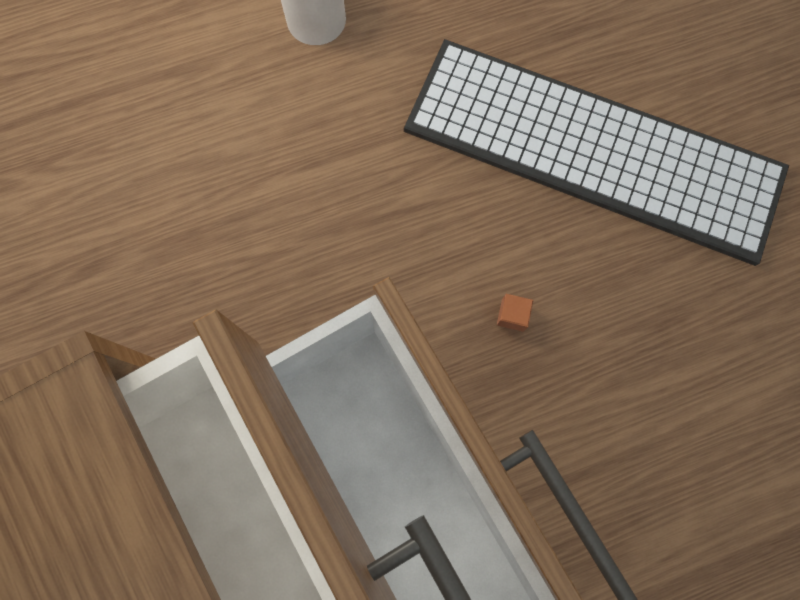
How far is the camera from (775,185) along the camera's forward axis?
741mm

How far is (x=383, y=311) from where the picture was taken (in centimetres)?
41.7

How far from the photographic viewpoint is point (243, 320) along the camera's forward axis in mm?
720

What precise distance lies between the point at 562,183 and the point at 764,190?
23.2 cm

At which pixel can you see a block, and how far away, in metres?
[515, 312], 0.692 metres

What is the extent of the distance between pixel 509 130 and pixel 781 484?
48.6 centimetres

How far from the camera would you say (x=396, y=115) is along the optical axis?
0.779 meters

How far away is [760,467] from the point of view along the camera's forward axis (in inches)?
26.94

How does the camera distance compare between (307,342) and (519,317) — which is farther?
(519,317)

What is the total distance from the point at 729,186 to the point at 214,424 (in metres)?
0.643

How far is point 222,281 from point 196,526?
0.412m

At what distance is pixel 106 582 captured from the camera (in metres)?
0.253

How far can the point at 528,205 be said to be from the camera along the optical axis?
2.469 feet

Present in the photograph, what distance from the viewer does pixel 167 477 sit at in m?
0.361

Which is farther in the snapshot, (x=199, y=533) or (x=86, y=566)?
(x=199, y=533)

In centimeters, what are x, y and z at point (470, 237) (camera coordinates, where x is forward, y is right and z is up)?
(74.3, 8.1, 7.2)

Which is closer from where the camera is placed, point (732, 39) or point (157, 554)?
point (157, 554)

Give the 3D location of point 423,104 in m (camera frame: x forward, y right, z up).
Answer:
(0.764, 0.028, 0.232)
